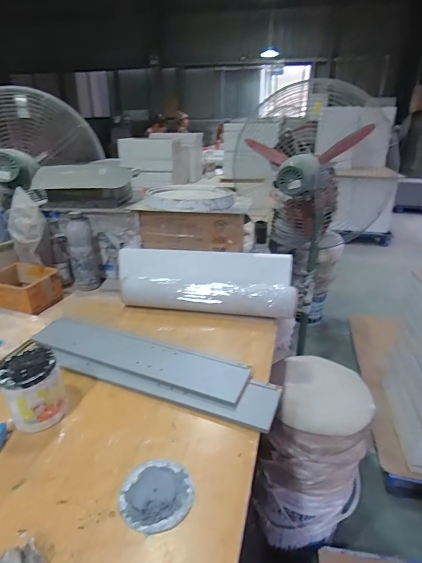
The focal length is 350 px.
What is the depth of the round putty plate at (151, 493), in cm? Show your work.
Endpoints: (118, 498), (194, 498)
Real span ≈ 12.1 cm
Span in pixels = 194 - 118 = 76 px
Distance = focal length * real span / span in pixels = 350 * 12.1 / 76 = 55.7 cm
